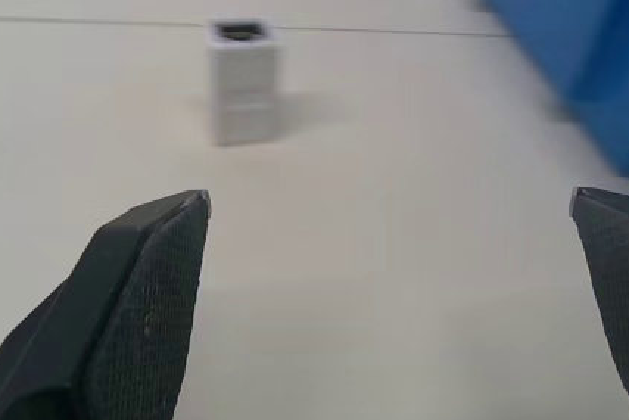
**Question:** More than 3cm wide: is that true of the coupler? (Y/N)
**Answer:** N

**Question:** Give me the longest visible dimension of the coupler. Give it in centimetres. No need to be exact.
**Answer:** Around 4cm long.

